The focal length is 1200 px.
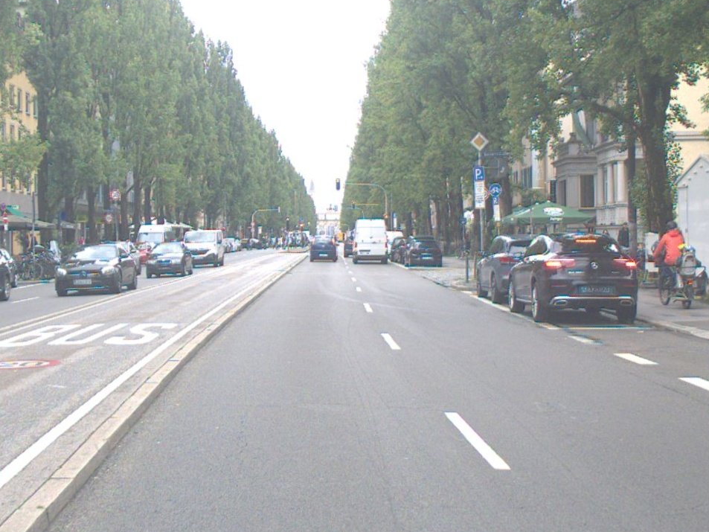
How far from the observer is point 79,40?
72.1m

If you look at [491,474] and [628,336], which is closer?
[491,474]

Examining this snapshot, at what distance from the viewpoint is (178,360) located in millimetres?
14163

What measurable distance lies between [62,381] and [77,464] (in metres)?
4.60

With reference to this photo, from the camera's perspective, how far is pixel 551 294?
72.5ft

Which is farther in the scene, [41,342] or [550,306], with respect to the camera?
[550,306]

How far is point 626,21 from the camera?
27041 millimetres

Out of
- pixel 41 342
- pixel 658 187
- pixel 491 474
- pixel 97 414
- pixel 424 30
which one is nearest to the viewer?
pixel 491 474

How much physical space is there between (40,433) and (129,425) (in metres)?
0.79

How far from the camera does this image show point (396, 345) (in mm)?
17570

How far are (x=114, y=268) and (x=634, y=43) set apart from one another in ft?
52.4

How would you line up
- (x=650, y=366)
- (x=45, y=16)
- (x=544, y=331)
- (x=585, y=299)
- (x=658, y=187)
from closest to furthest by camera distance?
(x=650, y=366) → (x=544, y=331) → (x=585, y=299) → (x=658, y=187) → (x=45, y=16)

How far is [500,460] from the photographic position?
8606mm

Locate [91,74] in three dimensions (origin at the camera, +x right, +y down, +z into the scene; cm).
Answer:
(-1700, -1184, 7681)

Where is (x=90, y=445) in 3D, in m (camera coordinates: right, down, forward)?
(-1.85, 1.20, 8.38)

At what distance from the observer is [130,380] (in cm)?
1202

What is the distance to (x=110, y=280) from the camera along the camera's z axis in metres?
34.6

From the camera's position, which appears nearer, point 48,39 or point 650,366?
point 650,366

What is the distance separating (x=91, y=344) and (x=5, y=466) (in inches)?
341

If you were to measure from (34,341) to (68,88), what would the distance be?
57716mm

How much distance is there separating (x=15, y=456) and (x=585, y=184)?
69680 millimetres

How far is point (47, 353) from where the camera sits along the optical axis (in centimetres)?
1526

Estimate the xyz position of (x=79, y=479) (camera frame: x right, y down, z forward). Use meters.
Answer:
(-1.67, 1.24, 7.24)
